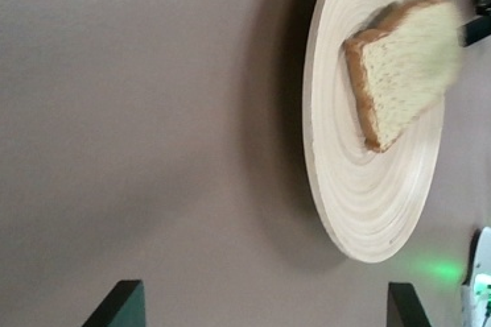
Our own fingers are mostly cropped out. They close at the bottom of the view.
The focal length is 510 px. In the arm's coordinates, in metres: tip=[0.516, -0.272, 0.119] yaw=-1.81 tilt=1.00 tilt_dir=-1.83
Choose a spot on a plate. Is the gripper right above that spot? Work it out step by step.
Plate: pixel (370, 194)
Spot straight below the gripper: (41, 250)
Error right in the picture ≈ 0.315 m
Error up in the picture ≈ -0.038 m (as if seen from straight overhead; perspective puts the point's pixel above the landing spot)
Picture right, in the arm's axes = (cos(yaw), sin(yaw)) = (cos(-1.81), sin(-1.81)) = (-0.237, -0.972)
Picture up, in the arm's axes = (-sin(yaw), cos(yaw)) = (0.972, -0.237)
Move = error right × picture right + error up × picture up = 0.315 × (-0.237, -0.972) + (-0.038) × (0.972, -0.237) = (-0.112, -0.297) m
Goal = tip + move = (0.516, -0.272) + (-0.112, -0.297) = (0.404, -0.569) m
Length of the move = √((-0.112)² + (-0.297)²) = 0.317 m
Lined up (within 0.02 m)? 0.317 ≥ 0.02, so no
